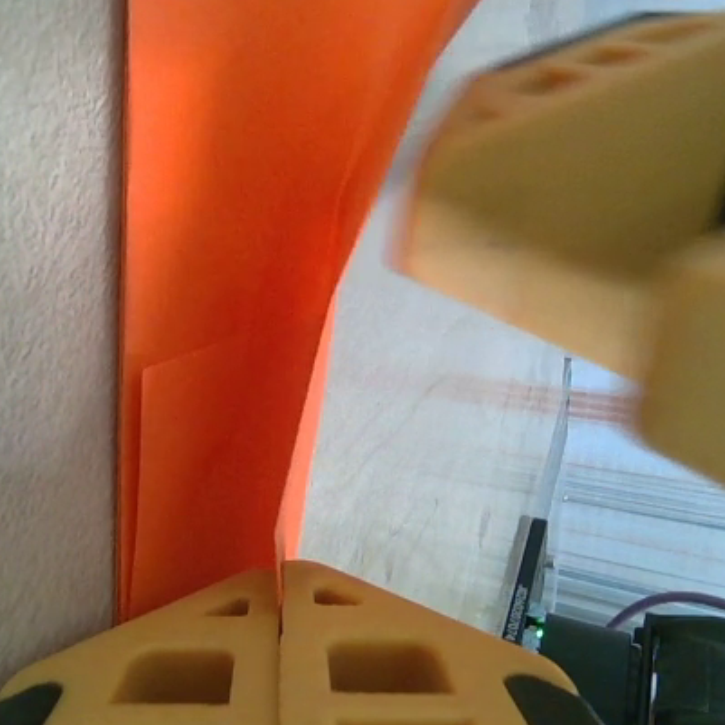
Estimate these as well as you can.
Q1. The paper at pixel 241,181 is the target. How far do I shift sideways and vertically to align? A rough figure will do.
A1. 0 cm to the left, then 5 cm up

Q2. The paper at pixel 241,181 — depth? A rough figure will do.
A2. 9 cm

